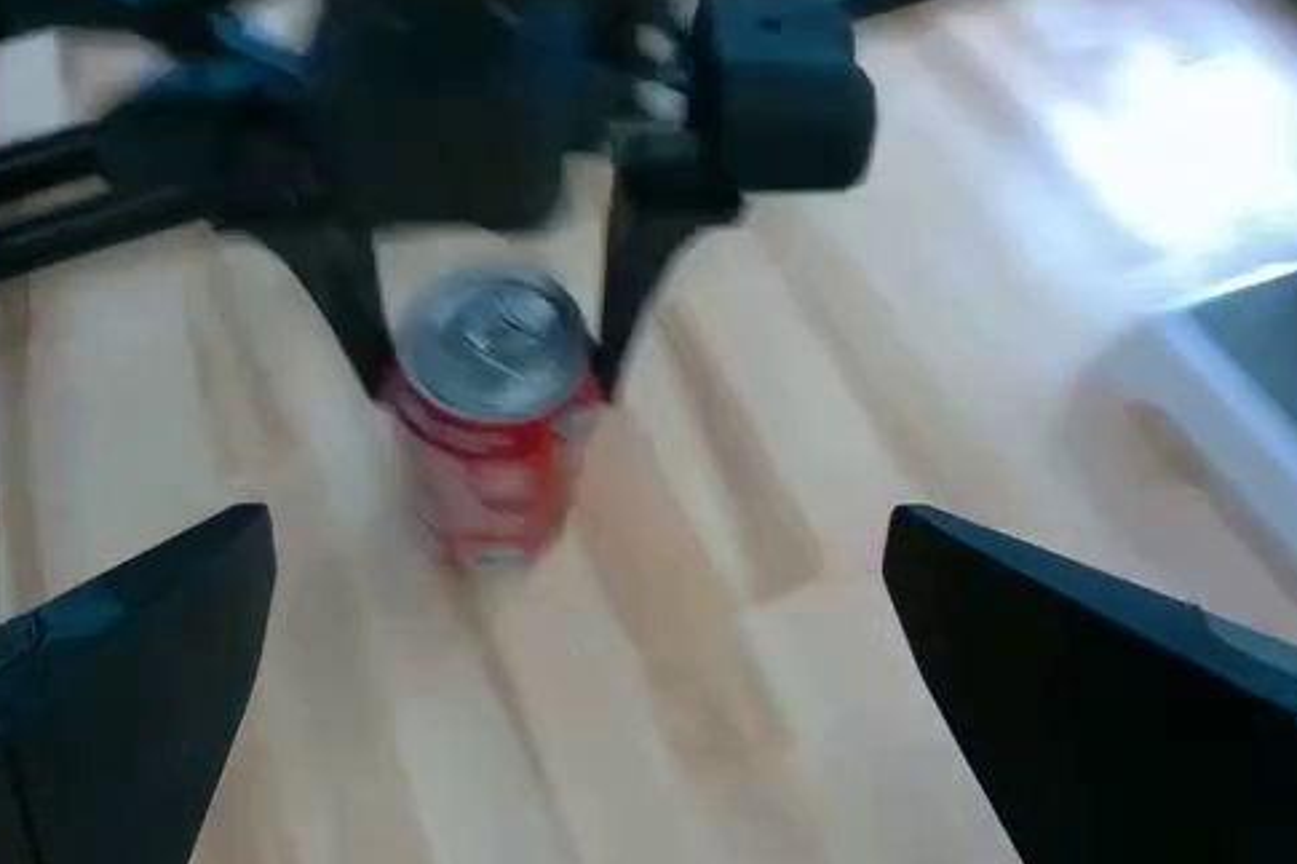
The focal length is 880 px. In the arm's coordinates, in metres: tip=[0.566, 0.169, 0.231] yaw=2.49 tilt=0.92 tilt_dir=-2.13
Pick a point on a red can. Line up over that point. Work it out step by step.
Red can: at (493, 437)
Spot straight below the gripper: (633, 803)
Gap right in the image: about -0.031 m
Gap up in the image: about 0.079 m
Image right, in the arm's axes = (cos(yaw), sin(yaw)) = (cos(2.49), sin(2.49)) = (-0.795, 0.606)
Image up, in the arm's axes = (-sin(yaw), cos(yaw)) = (-0.606, -0.795)
Move = gap right * image right + gap up * image up = -0.031 * (-0.795, 0.606) + 0.079 * (-0.606, -0.795) = (-0.023, -0.082) m
New position = tip + move = (0.566, 0.169) + (-0.023, -0.082) = (0.543, 0.087) m
Distance to move = sqrt((-0.023)^2 + (-0.082)^2) = 0.085 m
Lined up before moving (within 0.02 m)? 0.085 >= 0.02, so no
